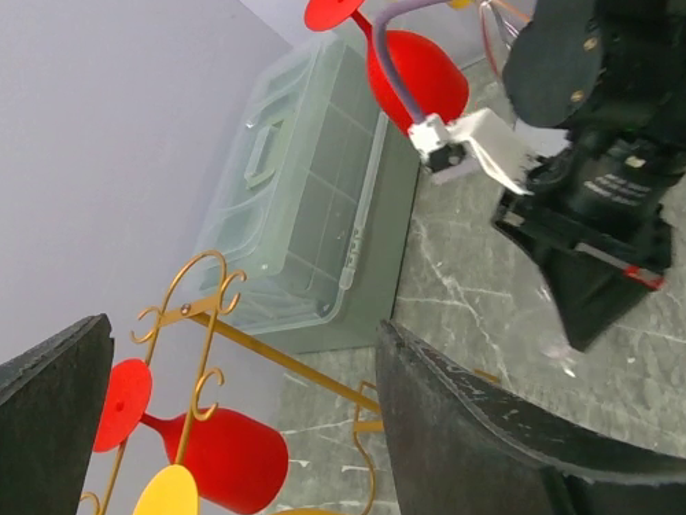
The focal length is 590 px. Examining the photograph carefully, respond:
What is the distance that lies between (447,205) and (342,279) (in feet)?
0.648

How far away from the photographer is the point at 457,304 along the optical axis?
0.718 meters

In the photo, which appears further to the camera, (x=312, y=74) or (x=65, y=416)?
(x=312, y=74)

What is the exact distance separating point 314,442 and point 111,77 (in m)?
0.561

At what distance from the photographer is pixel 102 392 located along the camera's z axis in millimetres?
134

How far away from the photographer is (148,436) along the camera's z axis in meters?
0.717

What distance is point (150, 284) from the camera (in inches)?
29.98

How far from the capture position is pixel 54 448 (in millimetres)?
102

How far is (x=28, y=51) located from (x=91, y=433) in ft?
2.413

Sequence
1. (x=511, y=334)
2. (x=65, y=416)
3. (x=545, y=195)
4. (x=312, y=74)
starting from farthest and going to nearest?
1. (x=312, y=74)
2. (x=511, y=334)
3. (x=545, y=195)
4. (x=65, y=416)

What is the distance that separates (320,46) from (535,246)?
540mm

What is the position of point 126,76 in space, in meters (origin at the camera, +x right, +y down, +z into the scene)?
(-0.301, -0.253, 0.793)

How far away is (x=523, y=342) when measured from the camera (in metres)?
0.634

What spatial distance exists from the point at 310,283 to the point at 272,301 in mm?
54

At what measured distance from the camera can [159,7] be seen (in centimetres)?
84.9

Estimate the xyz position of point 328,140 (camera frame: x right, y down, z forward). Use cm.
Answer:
(-2.0, -14.6, 74.9)

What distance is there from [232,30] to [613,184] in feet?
2.446

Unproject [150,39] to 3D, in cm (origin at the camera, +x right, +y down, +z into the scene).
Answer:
(-27.9, -31.6, 82.8)

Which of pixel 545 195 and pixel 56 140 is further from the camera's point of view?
pixel 56 140

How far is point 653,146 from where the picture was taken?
1.093 ft

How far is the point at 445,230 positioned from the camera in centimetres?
79.2

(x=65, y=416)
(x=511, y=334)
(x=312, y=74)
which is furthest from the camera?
(x=312, y=74)

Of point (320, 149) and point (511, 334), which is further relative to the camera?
point (320, 149)
